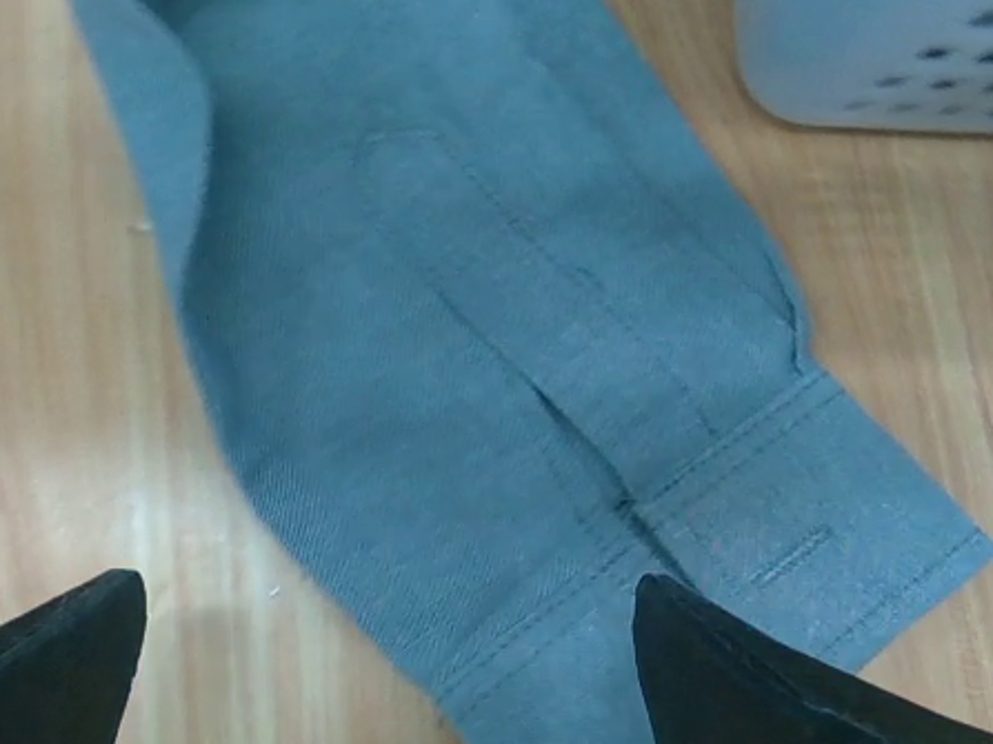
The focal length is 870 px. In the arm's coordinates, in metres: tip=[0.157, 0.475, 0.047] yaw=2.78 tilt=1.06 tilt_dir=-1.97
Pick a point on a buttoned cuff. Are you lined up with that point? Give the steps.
Buttoned cuff: pixel (718, 545)
Going straight down, the gripper lands at: (383, 604)
Offset right in the picture ≈ 0.069 m
Offset up in the picture ≈ 0.012 m
Picture right, in the arm's axes = (cos(yaw), sin(yaw)) = (cos(2.78), sin(2.78)) = (-0.935, 0.354)
Picture up, in the arm's axes = (-sin(yaw), cos(yaw)) = (-0.354, -0.935)
Move = offset right × picture right + offset up × picture up = 0.069 × (-0.935, 0.354) + 0.012 × (-0.354, -0.935) = (-0.069, 0.013) m
Goal = tip + move = (0.157, 0.475) + (-0.069, 0.013) = (0.088, 0.488) m
Distance to move = √((-0.069)² + 0.013²) = 0.070 m
Lined up (within 0.02 m)? 0.070 ≥ 0.02, so no
